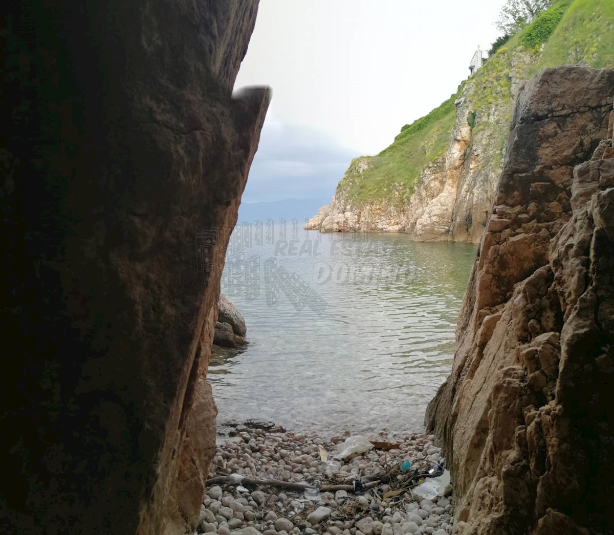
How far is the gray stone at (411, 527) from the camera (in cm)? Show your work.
Endpoints: (401, 527), (418, 527)
Real size: about 14.3 cm
Apparent size = 418 - 401 = 17 px
Focal length: about 500 px
Distance = focal length * real size / apparent size = 500 * 14.3 / 17 = 420.6 cm
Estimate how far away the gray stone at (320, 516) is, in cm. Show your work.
Endpoints: (310, 522), (329, 508)
Real size: about 21.7 cm
Apparent size = sqrt((329 - 310)^2 + (522 - 508)^2) = 24 px
Distance = focal length * real size / apparent size = 500 * 21.7 / 24 = 452.1 cm
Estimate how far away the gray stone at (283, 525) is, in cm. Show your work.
Endpoints: (274, 524), (293, 525)
Real size: about 16.7 cm
Apparent size = sqrt((293 - 274)^2 + (525 - 524)^2) = 19 px
Distance = focal length * real size / apparent size = 500 * 16.7 / 19 = 439.5 cm
